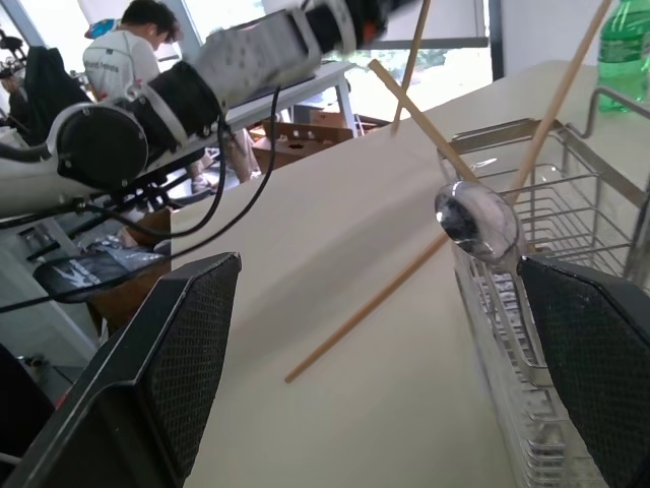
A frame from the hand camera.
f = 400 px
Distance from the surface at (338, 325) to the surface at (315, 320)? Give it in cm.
Approximately 2.7cm
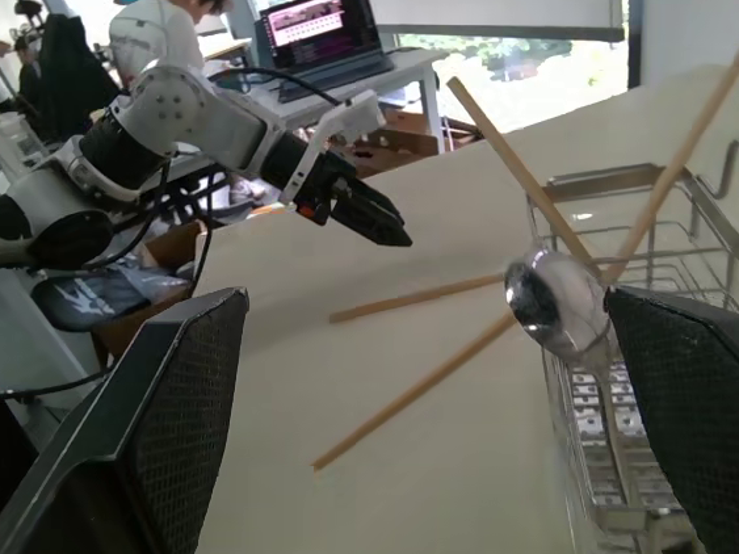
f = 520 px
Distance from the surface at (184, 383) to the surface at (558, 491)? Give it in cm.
Approximately 29.6cm
